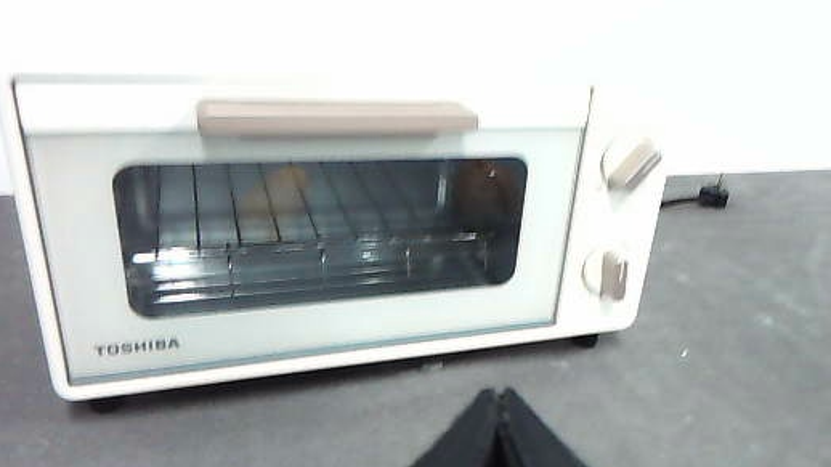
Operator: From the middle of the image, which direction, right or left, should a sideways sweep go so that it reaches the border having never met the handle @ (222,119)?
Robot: Right.
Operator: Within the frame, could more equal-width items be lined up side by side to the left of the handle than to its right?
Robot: No.
